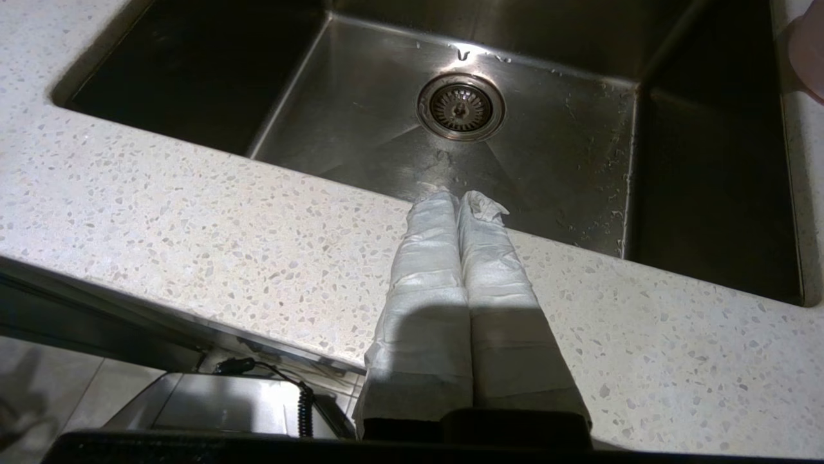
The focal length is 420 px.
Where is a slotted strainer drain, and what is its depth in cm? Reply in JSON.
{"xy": [459, 100], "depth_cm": 57.6}
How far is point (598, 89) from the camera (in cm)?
59.5
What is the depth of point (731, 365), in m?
0.215
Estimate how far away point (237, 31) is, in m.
0.445
